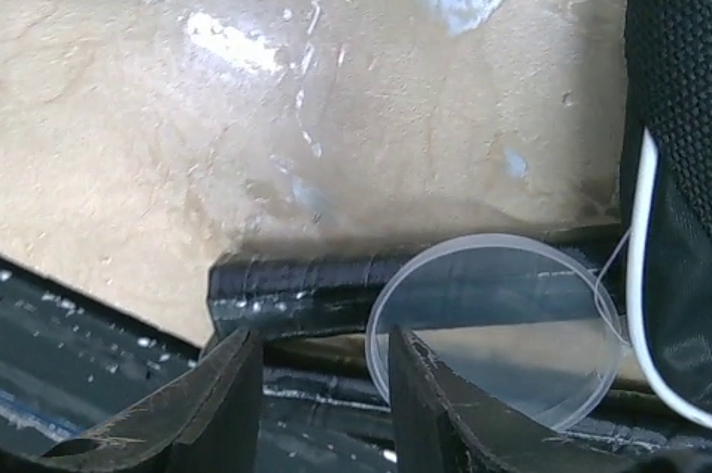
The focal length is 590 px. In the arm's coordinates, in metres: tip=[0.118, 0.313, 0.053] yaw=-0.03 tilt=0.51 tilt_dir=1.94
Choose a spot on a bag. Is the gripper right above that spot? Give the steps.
Bag: at (709, 21)
Where the gripper would land: (341, 301)
Offset right in the image ≈ 0.074 m
Offset up in the image ≈ 0.076 m
Image right, in the arm's axes = (cos(yaw), sin(yaw)) = (cos(-0.03), sin(-0.03)) = (1.000, -0.030)
Image up, in the arm's axes = (-sin(yaw), cos(yaw)) = (0.030, 1.000)
Move = offset right × image right + offset up × image up = 0.074 × (1.000, -0.030) + 0.076 × (0.030, 1.000) = (0.076, 0.074) m
Target = tip + move = (0.118, 0.313) + (0.076, 0.074) = (0.194, 0.387) m
Distance to move = √(0.076² + 0.074²) = 0.106 m
Lined up (within 0.02 m)? 0.106 ≥ 0.02, so no
